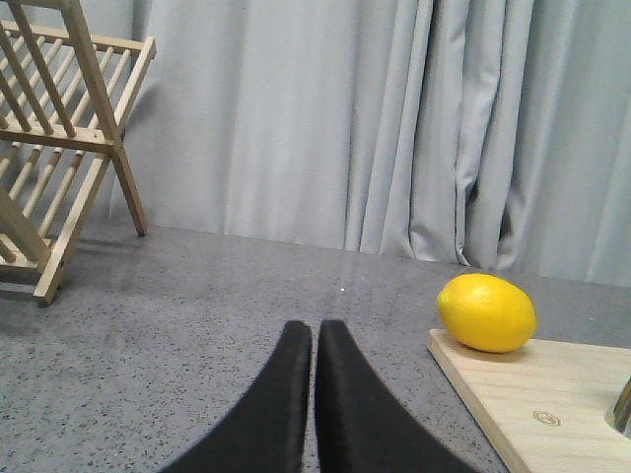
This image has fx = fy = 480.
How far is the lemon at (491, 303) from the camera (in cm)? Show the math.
Actual span ≈ 6.2 cm
Edge pixels: (470, 346), (503, 280)
Span in the image = √((503 − 470)² + (346 − 280)²) = 74 px
Distance from the camera = focal length × actual span / span in the image = 480 × 6.2 / 74 = 40.2 cm
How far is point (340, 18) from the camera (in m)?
0.719
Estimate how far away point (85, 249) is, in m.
0.604
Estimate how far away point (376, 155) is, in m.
0.756
